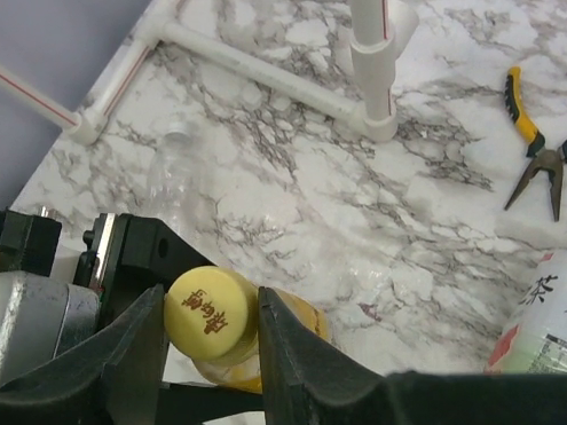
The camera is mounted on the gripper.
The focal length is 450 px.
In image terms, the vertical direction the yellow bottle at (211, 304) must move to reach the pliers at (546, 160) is up.
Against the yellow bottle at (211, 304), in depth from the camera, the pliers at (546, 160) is farther.
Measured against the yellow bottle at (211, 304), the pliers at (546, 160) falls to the right in the image.
